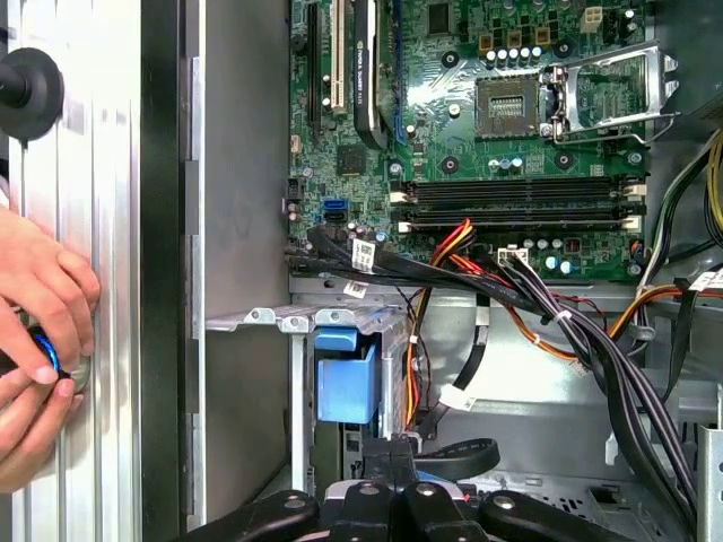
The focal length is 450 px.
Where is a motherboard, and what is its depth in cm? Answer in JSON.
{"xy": [425, 101], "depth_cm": 31.7}
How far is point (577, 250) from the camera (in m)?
0.290
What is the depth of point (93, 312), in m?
0.395
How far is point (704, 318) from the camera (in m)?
0.215
